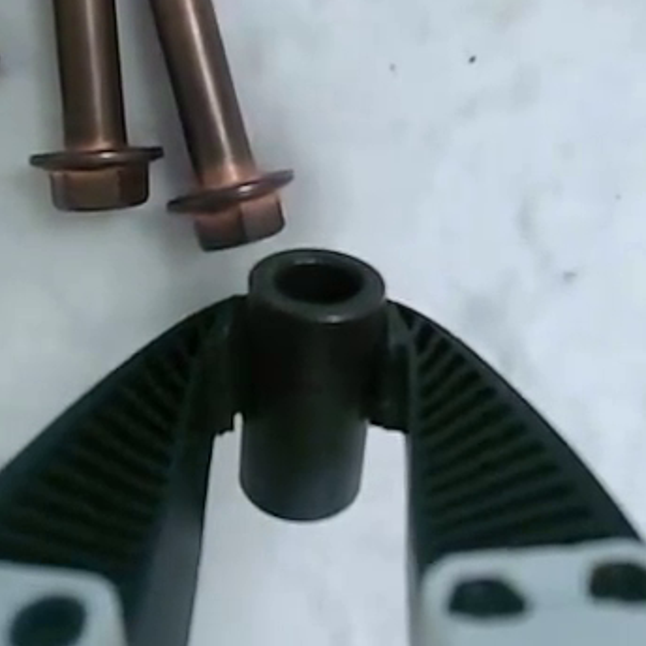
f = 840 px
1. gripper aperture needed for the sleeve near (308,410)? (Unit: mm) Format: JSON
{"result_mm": 22}
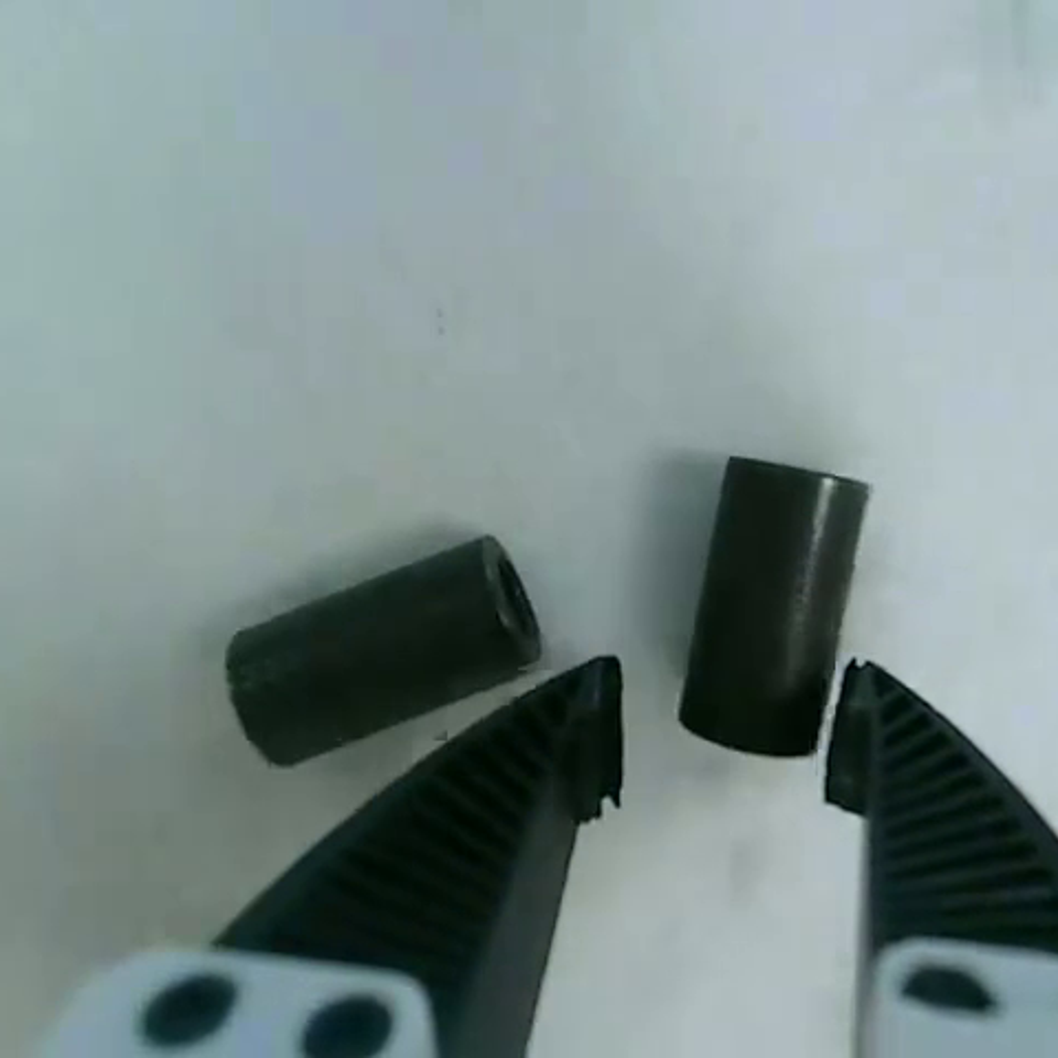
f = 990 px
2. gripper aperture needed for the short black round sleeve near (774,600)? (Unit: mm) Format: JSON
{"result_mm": 20}
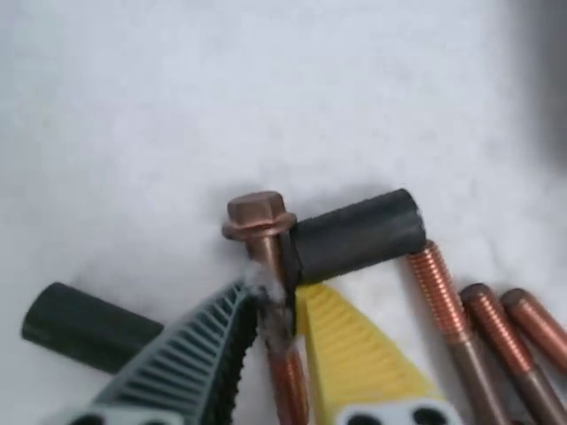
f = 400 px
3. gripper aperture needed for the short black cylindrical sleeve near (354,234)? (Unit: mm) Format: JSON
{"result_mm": 18}
